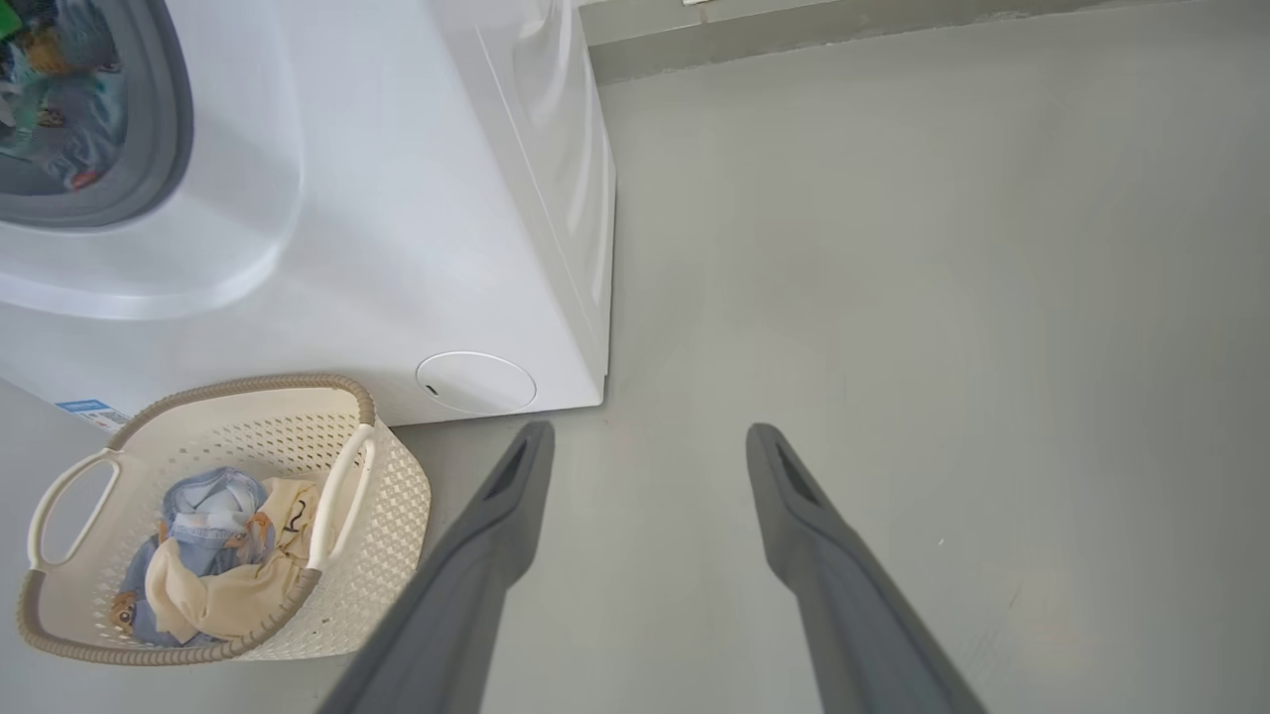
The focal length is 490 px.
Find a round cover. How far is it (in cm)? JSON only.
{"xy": [476, 381], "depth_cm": 43.4}
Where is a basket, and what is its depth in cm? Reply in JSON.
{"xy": [249, 389], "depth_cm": 41.9}
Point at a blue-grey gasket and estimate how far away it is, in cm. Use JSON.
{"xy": [150, 119], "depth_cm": 25.3}
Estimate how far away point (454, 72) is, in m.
0.229
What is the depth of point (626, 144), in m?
0.770
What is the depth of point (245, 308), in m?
0.355
